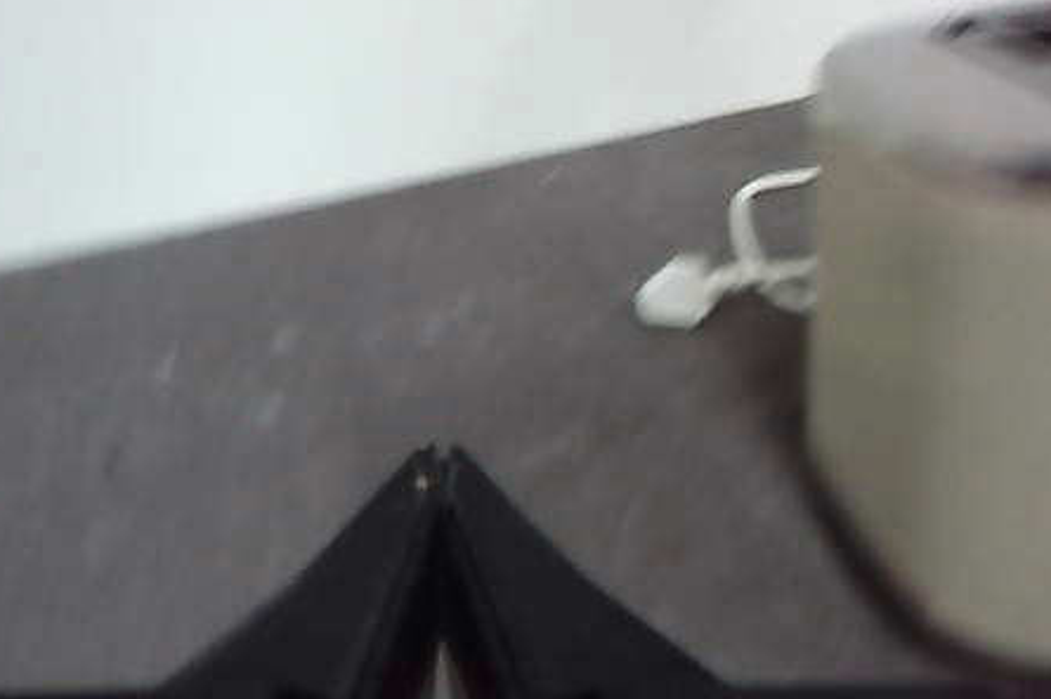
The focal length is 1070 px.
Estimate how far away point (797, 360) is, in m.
0.510
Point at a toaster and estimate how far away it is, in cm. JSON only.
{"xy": [995, 324], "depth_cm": 27.4}
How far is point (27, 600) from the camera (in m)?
0.414
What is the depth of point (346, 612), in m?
0.090
